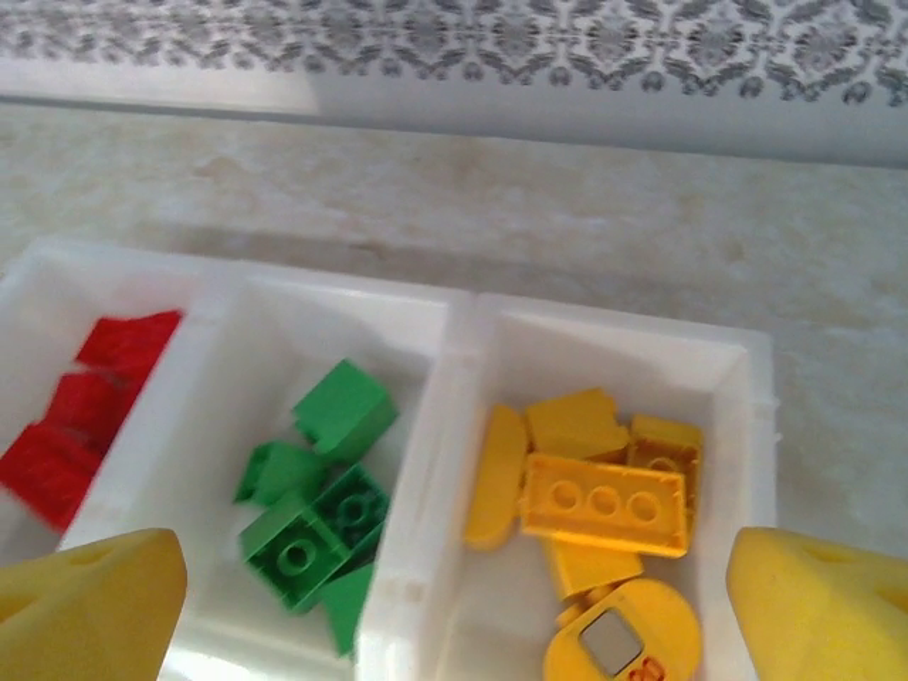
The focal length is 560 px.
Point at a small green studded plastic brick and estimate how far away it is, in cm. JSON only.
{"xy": [348, 410], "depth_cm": 27.2}
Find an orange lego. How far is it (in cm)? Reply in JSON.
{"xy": [582, 502], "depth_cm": 22.6}
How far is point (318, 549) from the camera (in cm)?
23.5
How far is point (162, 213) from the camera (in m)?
0.407
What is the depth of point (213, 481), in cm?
26.3
